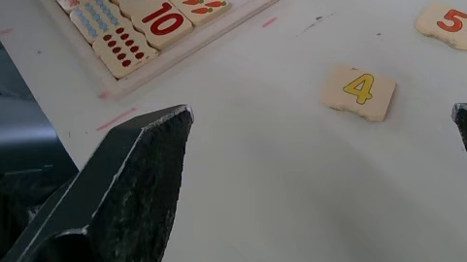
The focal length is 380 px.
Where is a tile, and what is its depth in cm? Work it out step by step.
Location: (351, 89)
Endpoints: (326, 81), (389, 102)
Span in pixels = √((389 - 326)² + (102 - 81)²) = 66 px
Physical span ≈ 3.5 cm
Depth = focal length × physical span / span in pixels = 380 × 3.5 / 66 = 20.2 cm
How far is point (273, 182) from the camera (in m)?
0.178
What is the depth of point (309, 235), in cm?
16.3
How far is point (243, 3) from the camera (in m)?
0.249
